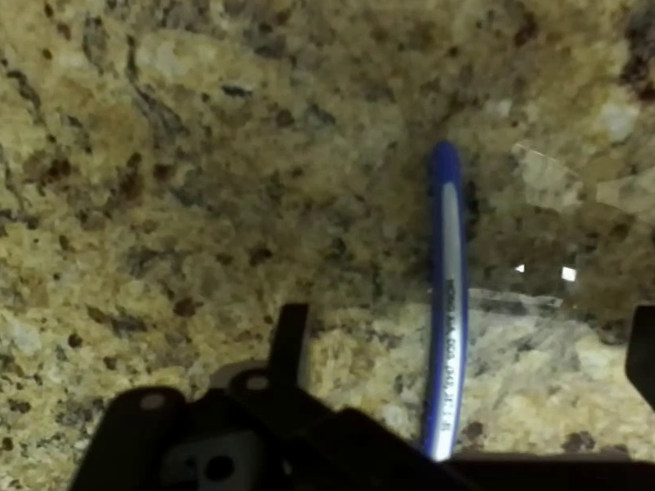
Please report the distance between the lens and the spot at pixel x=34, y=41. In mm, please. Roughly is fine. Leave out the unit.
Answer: 161
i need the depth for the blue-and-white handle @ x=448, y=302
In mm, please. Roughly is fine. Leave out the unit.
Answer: 158
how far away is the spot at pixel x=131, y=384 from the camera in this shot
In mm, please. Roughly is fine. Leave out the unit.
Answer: 191
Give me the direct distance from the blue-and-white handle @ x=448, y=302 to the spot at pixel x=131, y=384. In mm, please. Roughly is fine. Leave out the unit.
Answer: 105
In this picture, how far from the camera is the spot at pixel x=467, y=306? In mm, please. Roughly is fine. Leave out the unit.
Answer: 159
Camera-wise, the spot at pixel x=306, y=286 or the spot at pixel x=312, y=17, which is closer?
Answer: spot at pixel x=312, y=17
